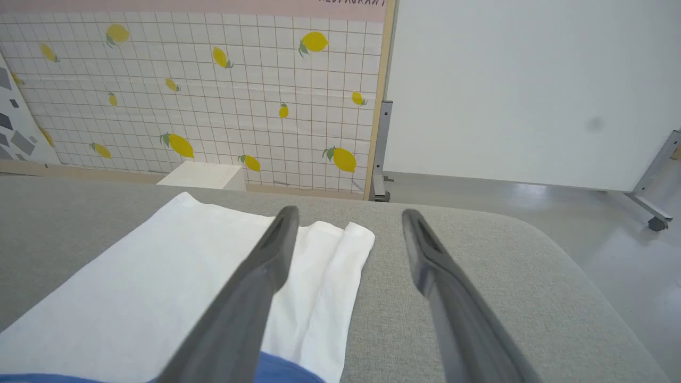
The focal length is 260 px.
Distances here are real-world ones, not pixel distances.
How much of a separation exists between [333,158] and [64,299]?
0.742 m

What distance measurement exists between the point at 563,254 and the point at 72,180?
0.817 meters

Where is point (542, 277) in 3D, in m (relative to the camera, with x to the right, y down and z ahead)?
(0.256, 0.110, 0.327)

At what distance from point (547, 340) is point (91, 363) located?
416 mm

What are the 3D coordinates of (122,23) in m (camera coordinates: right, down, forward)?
(-0.632, -0.486, 0.726)

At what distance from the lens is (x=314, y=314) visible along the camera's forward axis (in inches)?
9.64

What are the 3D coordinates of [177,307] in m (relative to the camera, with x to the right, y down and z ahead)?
(-0.157, 0.113, 0.251)

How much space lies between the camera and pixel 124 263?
0.288m

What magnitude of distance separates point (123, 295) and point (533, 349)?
40.5cm

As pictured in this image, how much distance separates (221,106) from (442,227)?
775 millimetres

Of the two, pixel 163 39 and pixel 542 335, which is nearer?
pixel 542 335

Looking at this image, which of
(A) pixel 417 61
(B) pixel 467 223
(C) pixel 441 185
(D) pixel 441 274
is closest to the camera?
(D) pixel 441 274

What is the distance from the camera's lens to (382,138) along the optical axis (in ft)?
3.314

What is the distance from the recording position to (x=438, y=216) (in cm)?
42.6

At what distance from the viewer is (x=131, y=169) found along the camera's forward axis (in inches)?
39.73

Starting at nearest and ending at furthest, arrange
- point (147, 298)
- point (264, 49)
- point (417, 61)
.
point (147, 298), point (264, 49), point (417, 61)

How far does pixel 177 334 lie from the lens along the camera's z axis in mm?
229

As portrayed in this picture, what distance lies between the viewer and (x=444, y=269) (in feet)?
0.253

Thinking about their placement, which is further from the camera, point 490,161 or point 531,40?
point 490,161

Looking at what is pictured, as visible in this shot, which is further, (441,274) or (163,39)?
(163,39)

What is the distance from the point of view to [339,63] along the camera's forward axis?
0.747 meters

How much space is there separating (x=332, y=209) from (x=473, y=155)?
844 mm

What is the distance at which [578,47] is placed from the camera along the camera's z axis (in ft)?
2.655
